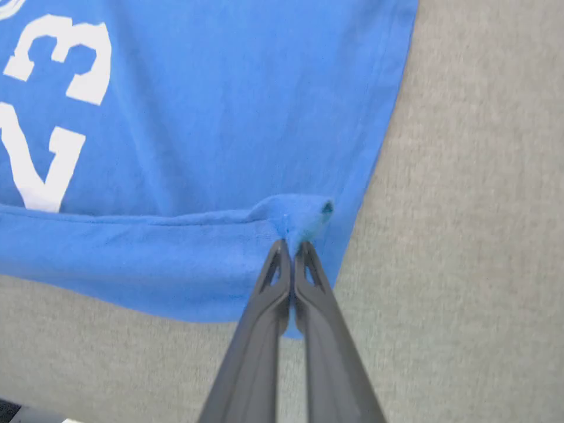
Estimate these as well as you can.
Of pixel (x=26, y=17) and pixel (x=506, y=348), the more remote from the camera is pixel (x=26, y=17).
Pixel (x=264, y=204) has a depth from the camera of 15.4 centimeters.
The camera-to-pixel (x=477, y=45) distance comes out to 16.7 centimeters.
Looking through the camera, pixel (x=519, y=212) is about 14.9 centimeters away.
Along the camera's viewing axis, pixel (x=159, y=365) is 16.8 centimeters out.
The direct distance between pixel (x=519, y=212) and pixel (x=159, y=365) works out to 21.8 centimeters.
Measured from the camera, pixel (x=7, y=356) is 18.2 centimeters away.
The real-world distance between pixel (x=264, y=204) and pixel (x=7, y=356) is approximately 19.4 centimeters.
